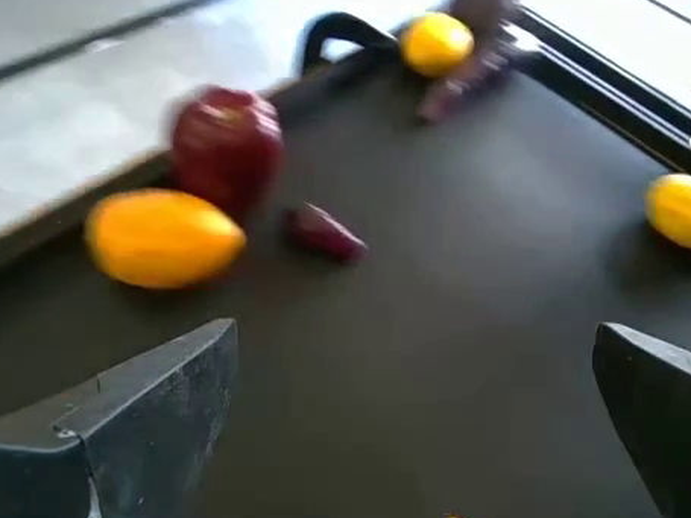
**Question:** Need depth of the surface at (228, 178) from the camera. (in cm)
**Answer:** 29.7 cm

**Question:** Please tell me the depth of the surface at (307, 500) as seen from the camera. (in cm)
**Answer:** 26.0 cm

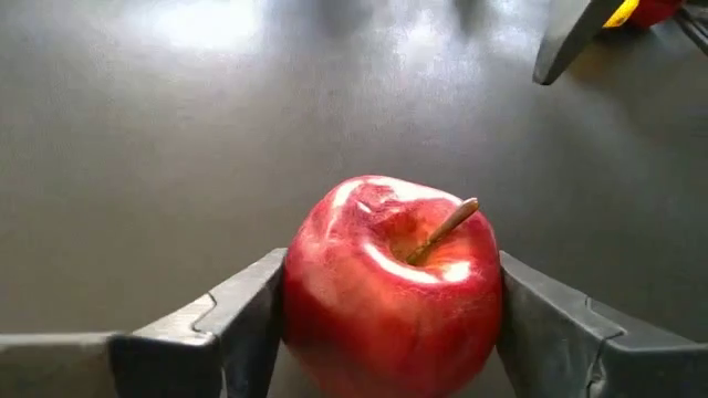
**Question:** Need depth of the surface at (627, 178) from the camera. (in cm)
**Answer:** 22.4 cm

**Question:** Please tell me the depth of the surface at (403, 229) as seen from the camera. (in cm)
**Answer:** 9.8 cm

